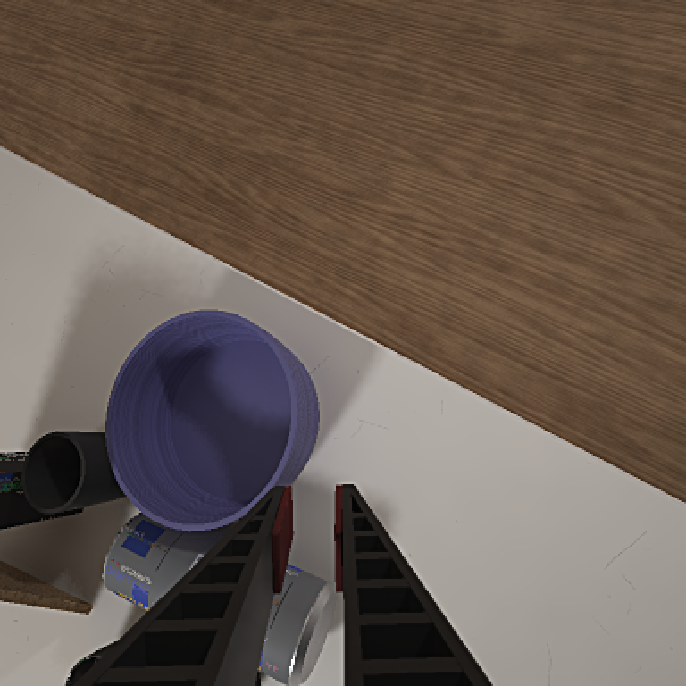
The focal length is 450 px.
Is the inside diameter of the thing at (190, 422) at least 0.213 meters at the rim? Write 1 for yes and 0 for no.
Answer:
0
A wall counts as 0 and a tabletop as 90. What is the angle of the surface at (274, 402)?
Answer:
roughly 90 degrees
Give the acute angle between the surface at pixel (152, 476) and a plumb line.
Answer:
roughly 6 degrees
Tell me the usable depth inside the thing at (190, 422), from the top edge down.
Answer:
roughly 0.052 meters
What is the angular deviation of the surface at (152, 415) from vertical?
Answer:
roughly 7 degrees
